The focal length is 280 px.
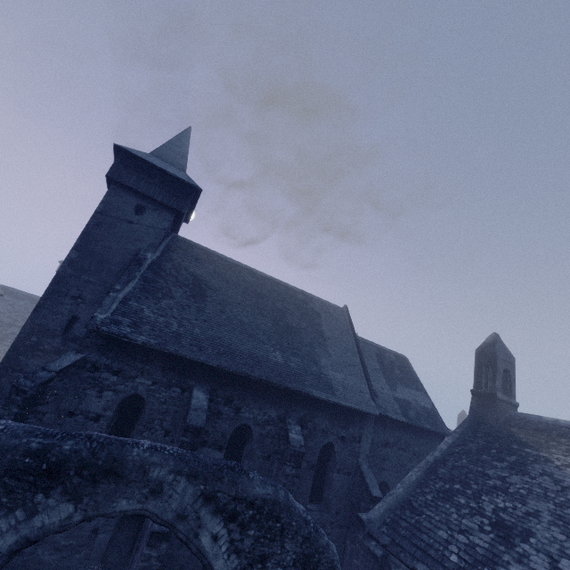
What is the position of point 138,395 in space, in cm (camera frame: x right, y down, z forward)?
(-542, 410, 1054)

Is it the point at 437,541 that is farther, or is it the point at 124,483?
the point at 437,541

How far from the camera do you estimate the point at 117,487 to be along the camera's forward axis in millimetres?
6168

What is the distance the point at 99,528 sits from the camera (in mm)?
9078

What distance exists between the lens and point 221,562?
6555 millimetres

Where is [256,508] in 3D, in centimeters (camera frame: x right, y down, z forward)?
(-71, 553, 704)

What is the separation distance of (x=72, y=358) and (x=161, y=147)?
40.1 ft

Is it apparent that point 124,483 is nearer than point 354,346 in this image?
Yes

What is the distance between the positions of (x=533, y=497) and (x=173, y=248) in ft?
59.5

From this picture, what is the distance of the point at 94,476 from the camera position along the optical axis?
6055 millimetres

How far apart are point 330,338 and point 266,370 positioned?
18.4ft

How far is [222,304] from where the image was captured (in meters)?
14.1

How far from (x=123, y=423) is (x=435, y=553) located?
11583 mm

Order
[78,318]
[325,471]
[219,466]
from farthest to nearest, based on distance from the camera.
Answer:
[325,471], [78,318], [219,466]

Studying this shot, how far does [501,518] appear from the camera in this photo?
9742mm

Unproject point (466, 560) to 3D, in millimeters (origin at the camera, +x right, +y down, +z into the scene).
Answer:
(5728, 8712, 9008)

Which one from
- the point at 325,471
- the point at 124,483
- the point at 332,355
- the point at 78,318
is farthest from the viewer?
the point at 332,355

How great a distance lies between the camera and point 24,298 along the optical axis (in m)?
31.7

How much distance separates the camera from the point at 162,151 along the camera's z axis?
16031mm

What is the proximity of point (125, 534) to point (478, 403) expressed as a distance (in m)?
16.5

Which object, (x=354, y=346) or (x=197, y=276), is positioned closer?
(x=197, y=276)

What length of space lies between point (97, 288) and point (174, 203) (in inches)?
215

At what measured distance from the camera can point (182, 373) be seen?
11.0 m
